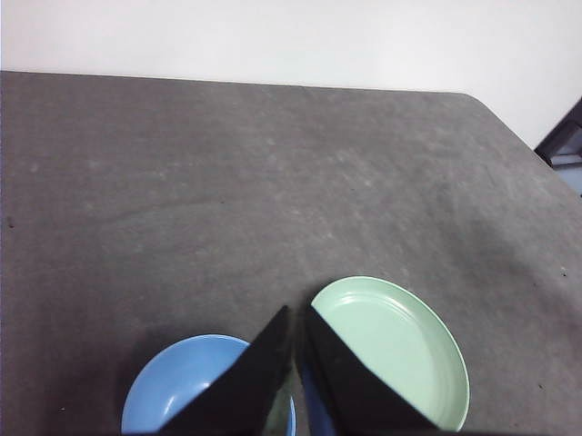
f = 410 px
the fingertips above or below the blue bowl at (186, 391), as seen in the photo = above
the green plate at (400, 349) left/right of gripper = right
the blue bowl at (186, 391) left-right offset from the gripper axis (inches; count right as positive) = -4
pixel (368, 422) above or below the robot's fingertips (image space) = below
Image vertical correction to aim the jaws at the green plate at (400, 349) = down
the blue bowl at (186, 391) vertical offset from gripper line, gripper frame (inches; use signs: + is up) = -8
